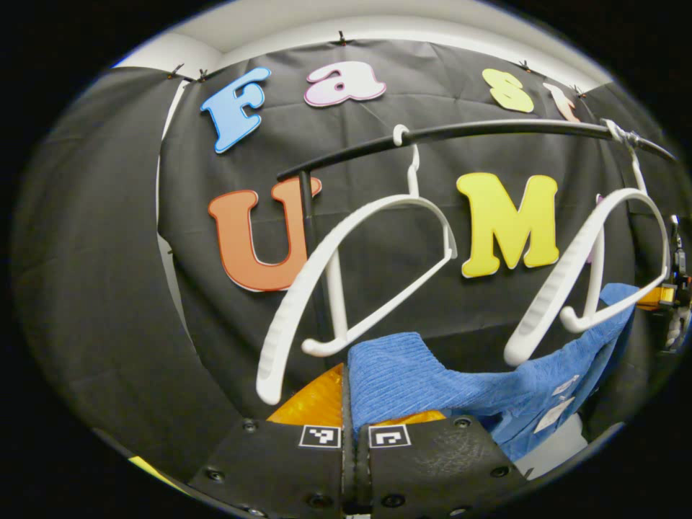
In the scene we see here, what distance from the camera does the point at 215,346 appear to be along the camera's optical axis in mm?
573

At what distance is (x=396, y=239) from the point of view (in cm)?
51.9

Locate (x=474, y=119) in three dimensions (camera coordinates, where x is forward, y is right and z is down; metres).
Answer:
(0.450, 0.348, -0.447)

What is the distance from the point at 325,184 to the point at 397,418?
0.514 m

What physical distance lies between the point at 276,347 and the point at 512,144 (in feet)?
2.442

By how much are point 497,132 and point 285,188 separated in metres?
0.453

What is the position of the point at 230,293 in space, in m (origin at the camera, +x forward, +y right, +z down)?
(0.545, -0.304, 0.098)

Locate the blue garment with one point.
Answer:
(415, 378)

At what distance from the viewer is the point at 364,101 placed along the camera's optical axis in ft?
1.522

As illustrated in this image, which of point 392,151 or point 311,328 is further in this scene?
point 311,328

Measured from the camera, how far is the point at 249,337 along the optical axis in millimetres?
565

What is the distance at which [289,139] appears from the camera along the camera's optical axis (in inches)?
19.31

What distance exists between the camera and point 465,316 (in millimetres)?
529

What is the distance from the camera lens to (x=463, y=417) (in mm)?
57

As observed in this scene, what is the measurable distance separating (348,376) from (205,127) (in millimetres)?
782

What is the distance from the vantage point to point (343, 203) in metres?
0.509

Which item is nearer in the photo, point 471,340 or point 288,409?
point 288,409
